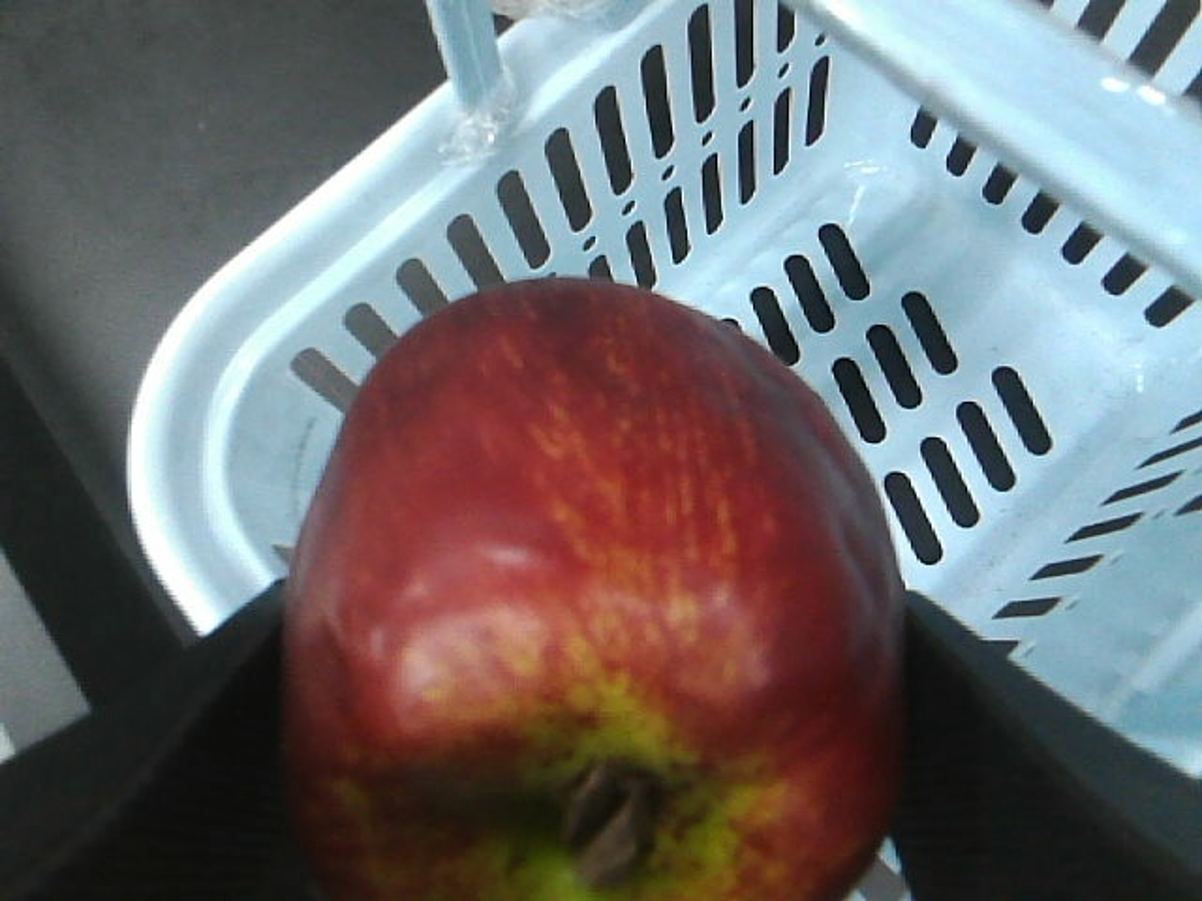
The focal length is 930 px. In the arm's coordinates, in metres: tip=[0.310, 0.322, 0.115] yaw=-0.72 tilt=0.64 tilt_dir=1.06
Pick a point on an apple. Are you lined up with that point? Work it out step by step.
Apple: pixel (594, 601)
Going straight down, the gripper lands at: (604, 653)
Error right in the picture: about 0.005 m
Error up in the picture: about 0.004 m
Picture right, in the arm's axes = (cos(yaw), sin(yaw)) = (cos(-0.72), sin(-0.72)) = (0.752, -0.659)
Picture up, in the arm's axes = (-sin(yaw), cos(yaw)) = (0.659, 0.752)
Move = error right * picture right + error up * picture up = 0.005 * (0.752, -0.659) + 0.004 * (0.659, 0.752) = (0.006, 0.000) m
Goal = tip + move = (0.310, 0.322) + (0.006, 0.000) = (0.316, 0.322) m
Length of the move = sqrt(0.006^2 + 0.000^2) = 0.006 m
Lined up (within 0.02 m)? 0.006 < 0.02, so yes
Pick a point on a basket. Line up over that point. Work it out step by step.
Basket: pixel (970, 267)
Going straight down, the gripper lands at: (604, 653)
Error right in the picture: about 0.105 m
Error up in the picture: about 0.138 m
Picture right, in the arm's axes = (cos(yaw), sin(yaw)) = (cos(-0.72), sin(-0.72)) = (0.752, -0.659)
Picture up, in the arm's axes = (-sin(yaw), cos(yaw)) = (0.659, 0.752)
Move = error right * picture right + error up * picture up = 0.105 * (0.752, -0.659) + 0.138 * (0.659, 0.752) = (0.170, 0.035) m
Goal = tip + move = (0.310, 0.322) + (0.170, 0.035) = (0.480, 0.357) m
Length of the move = sqrt(0.170^2 + 0.035^2) = 0.174 m
Lined up before the move (within 0.02 m)? 0.174 >= 0.02, so no
